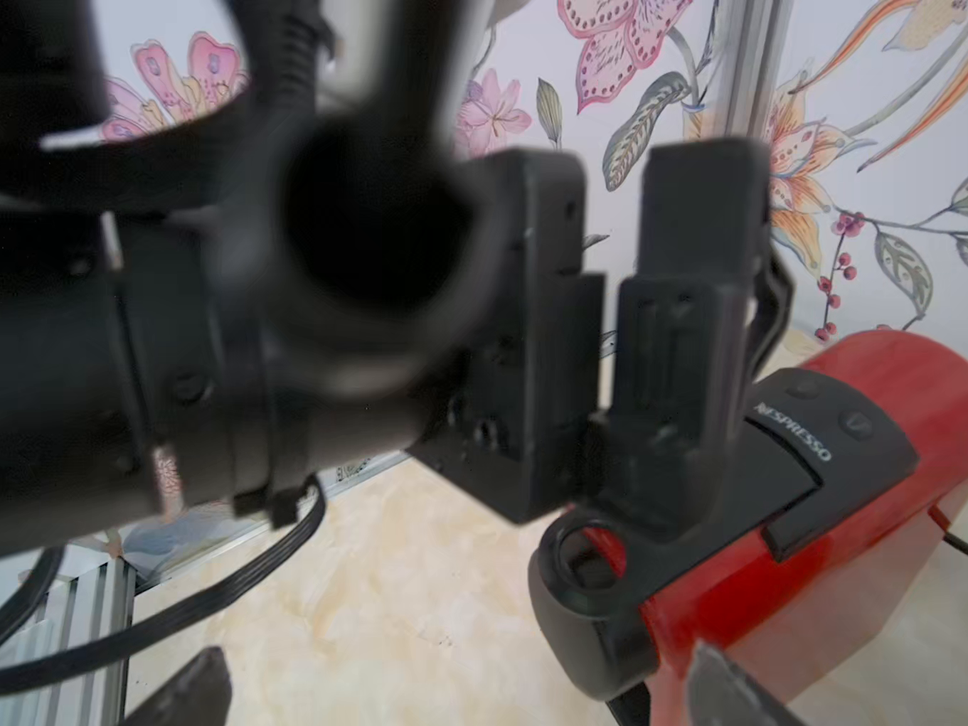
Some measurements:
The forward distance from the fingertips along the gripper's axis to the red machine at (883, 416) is 11cm.
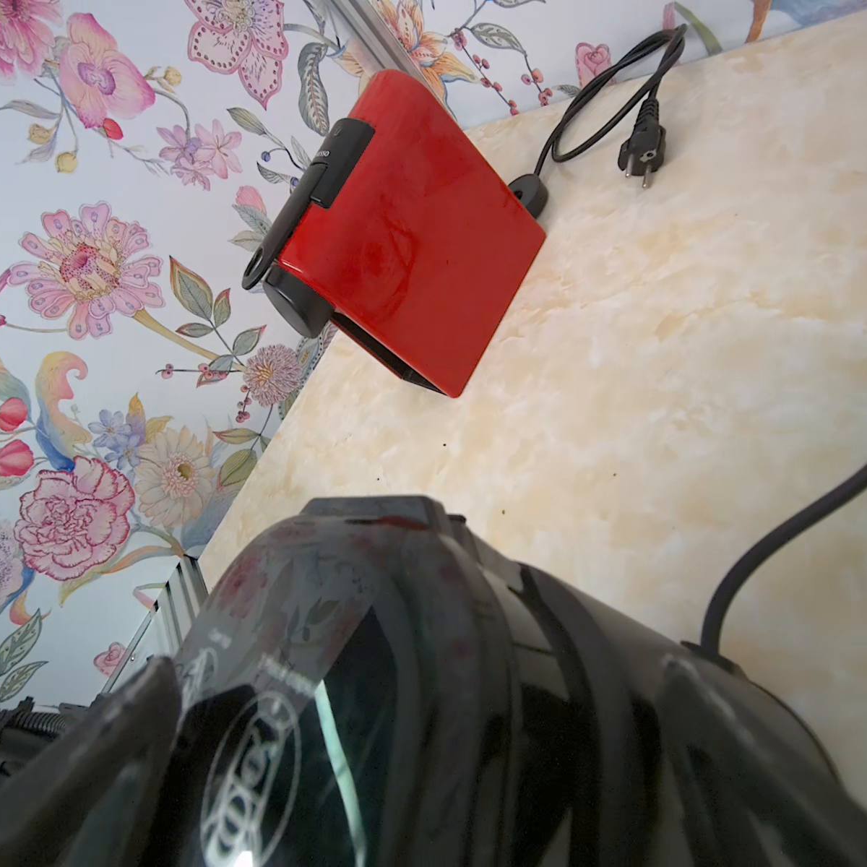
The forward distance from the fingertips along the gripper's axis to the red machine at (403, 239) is 36cm.
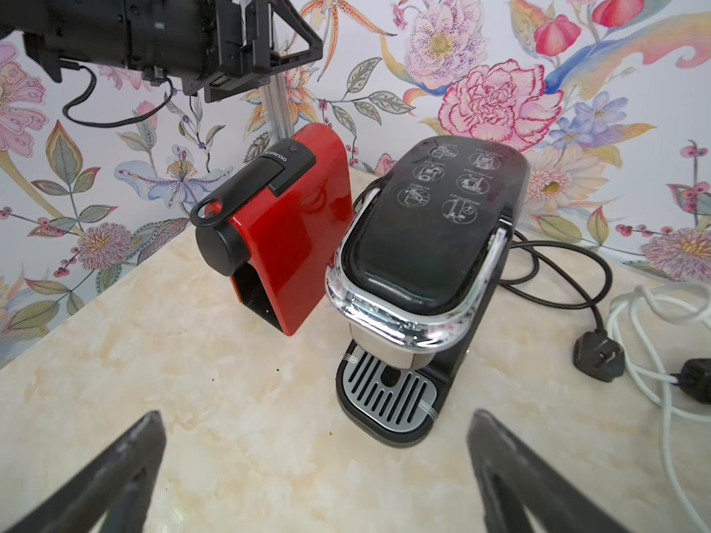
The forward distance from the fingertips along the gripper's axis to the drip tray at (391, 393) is 19cm.
